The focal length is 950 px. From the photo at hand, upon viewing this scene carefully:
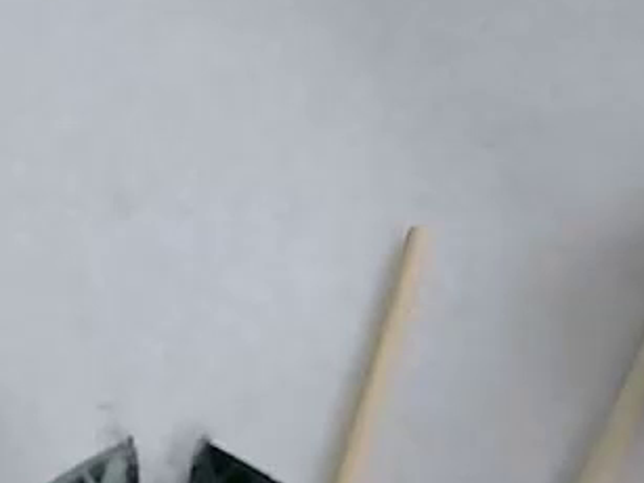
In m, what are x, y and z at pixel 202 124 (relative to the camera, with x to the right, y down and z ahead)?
(-0.027, -0.027, 0.219)

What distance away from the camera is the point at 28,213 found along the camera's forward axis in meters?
0.209

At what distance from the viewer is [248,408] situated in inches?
7.90

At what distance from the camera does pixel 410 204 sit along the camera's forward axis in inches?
8.59

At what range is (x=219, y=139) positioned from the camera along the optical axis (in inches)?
8.60

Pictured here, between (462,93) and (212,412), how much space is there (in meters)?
0.094

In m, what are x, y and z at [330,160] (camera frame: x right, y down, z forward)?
(0.002, -0.018, 0.219)

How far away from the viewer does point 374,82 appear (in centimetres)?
23.1

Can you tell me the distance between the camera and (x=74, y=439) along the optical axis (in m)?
0.192

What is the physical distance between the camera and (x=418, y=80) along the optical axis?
0.231m

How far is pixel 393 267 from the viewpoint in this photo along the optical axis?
0.699ft

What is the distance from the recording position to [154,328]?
0.203 meters

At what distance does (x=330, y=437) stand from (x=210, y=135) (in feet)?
0.239

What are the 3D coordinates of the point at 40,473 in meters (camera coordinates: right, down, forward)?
(-0.057, 0.048, 0.188)

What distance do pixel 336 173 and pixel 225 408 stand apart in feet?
0.193
